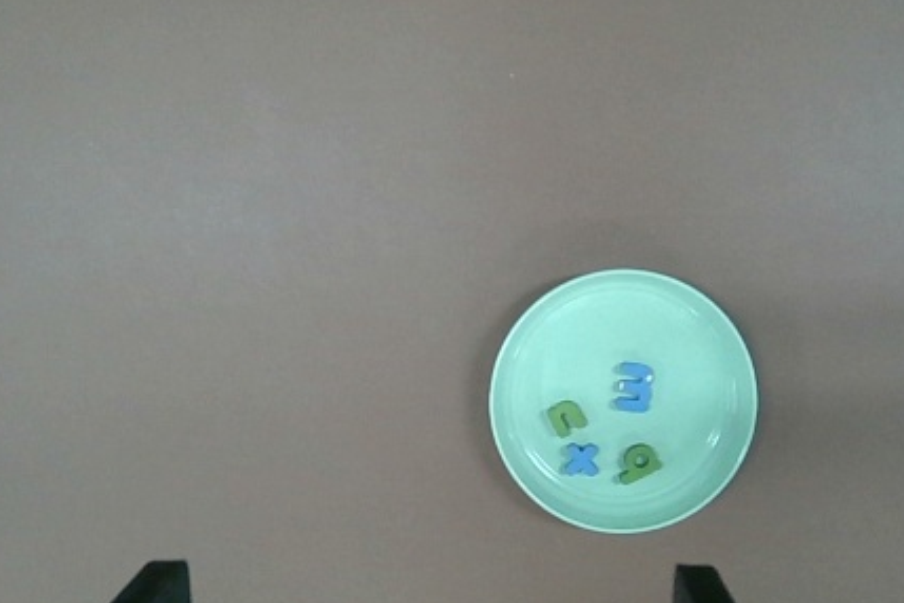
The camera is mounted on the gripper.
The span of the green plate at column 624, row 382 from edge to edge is 20 cm.
